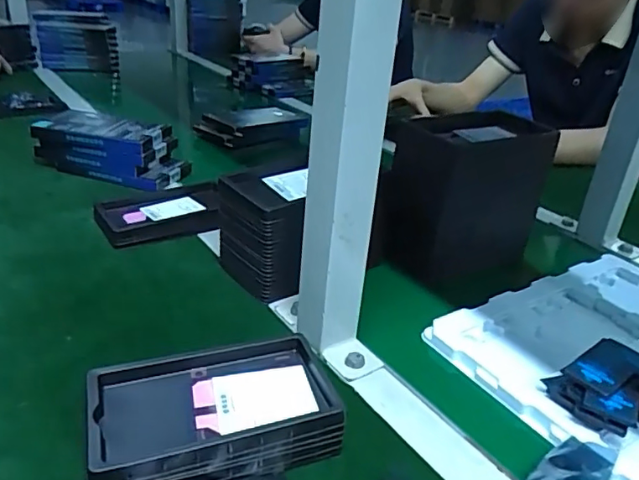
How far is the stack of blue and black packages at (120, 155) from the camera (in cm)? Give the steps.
Edge pixels: (30, 135), (189, 163)
Actual size: about 23.4 cm
Apparent size = sqrt((189 - 30)^2 + (163 - 135)^2) = 161 px
Focal length: about 550 px
Depth = focal length * actual size / apparent size = 550 * 23.4 / 161 = 79.9 cm
